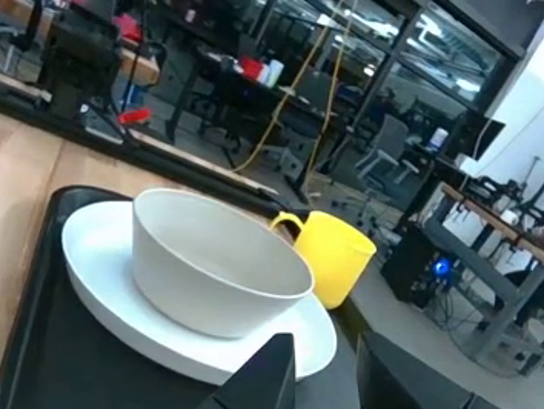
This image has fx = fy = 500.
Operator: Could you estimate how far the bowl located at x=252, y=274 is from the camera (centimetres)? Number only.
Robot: 49.4
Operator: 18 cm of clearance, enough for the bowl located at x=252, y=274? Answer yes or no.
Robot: Yes
